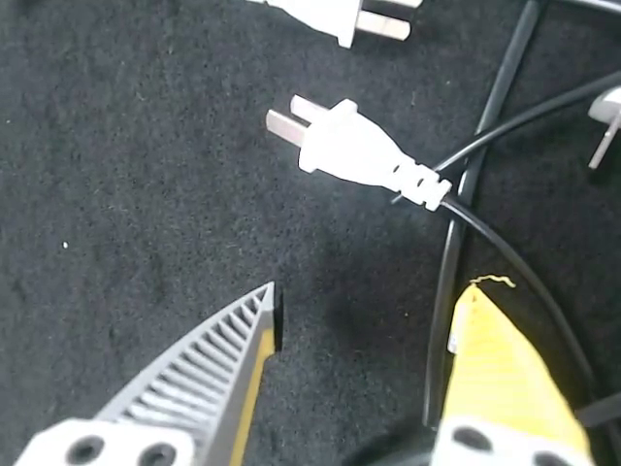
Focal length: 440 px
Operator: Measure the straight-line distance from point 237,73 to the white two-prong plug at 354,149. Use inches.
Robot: 2.2 in
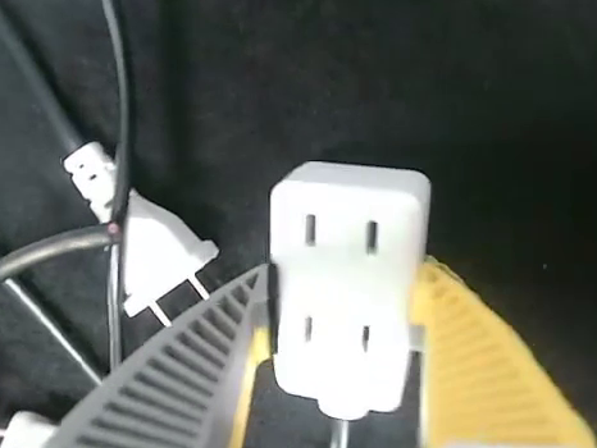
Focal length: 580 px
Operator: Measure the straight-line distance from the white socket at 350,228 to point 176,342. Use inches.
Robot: 1.6 in
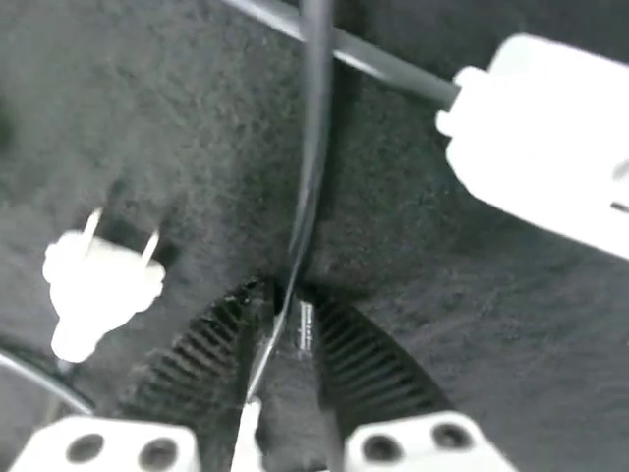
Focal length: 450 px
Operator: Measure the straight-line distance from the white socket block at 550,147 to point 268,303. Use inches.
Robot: 2.8 in
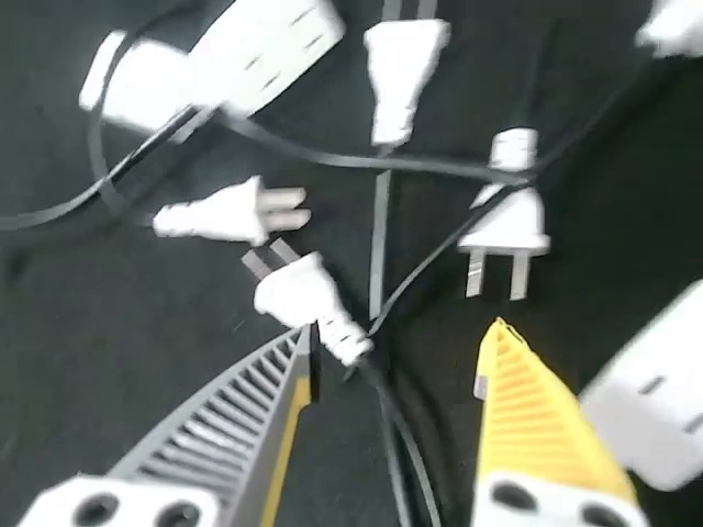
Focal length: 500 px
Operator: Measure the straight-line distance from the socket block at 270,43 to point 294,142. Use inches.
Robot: 1.4 in
